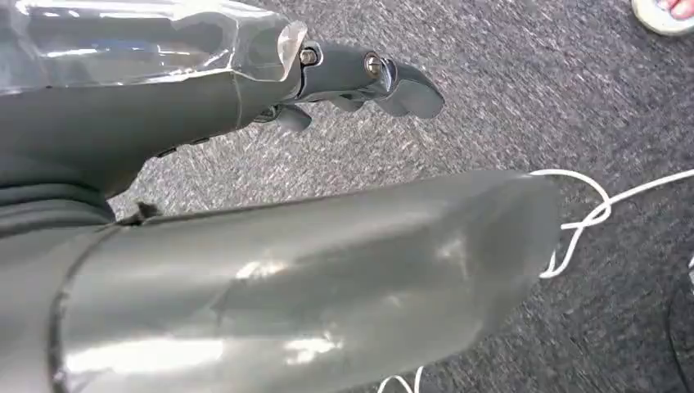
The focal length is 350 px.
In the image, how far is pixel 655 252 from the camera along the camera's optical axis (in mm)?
538

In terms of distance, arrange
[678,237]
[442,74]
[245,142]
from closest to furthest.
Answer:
[678,237] → [442,74] → [245,142]

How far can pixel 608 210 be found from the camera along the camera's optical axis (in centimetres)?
55.7

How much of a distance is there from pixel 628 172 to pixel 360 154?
1.524 feet

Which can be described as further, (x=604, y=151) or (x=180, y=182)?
(x=180, y=182)

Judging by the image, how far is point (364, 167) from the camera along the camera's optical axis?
73.4 cm

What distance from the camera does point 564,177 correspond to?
58.7cm

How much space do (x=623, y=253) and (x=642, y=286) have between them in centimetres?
5.6

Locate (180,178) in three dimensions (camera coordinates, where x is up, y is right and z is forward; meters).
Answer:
(0.056, -0.471, 0.952)

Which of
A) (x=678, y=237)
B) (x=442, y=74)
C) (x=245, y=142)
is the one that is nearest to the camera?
(x=678, y=237)

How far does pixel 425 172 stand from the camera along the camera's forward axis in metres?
0.68

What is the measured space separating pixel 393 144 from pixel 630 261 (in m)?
0.45

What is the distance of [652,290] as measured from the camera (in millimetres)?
540

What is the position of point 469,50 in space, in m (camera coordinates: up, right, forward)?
(0.275, 0.216, 0.647)

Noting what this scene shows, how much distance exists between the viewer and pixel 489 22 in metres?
0.63

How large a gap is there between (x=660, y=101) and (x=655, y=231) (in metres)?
0.20

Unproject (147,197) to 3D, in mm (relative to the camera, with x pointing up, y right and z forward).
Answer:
(2, -592, 1003)

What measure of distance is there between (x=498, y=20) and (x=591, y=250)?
43.0 cm

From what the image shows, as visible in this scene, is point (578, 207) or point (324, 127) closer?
point (578, 207)

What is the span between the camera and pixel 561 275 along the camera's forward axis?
1.930 ft

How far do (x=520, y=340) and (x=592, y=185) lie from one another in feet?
0.96

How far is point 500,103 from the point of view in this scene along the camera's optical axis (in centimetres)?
62.7

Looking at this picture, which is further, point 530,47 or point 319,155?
point 319,155
